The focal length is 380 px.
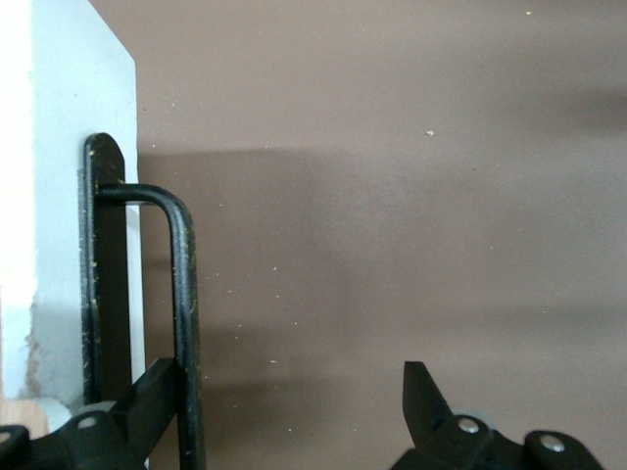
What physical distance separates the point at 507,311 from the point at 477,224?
7.2 cm

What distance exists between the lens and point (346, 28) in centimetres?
30.7

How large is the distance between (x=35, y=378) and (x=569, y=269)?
0.339 m

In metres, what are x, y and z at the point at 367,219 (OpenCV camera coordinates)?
(0.040, -0.015, 0.297)

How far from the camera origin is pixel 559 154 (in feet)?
0.995

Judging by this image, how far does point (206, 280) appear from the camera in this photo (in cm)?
29.1

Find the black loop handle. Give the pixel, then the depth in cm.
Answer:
(181, 313), 14.2 cm

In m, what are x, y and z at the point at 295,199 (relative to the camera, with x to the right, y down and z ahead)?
(-0.017, -0.031, 0.296)

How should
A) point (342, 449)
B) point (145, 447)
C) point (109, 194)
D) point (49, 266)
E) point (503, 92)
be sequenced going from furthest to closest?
point (503, 92) → point (342, 449) → point (109, 194) → point (49, 266) → point (145, 447)

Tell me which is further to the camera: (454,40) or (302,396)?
(454,40)

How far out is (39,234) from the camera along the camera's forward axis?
0.402 ft

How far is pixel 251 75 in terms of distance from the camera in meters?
0.303

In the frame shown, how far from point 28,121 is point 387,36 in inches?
10.65

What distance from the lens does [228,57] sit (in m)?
0.303

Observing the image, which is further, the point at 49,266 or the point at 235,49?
the point at 235,49

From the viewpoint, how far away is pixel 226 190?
0.971ft

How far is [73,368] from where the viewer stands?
13.1cm

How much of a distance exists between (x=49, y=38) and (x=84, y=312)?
0.326 ft
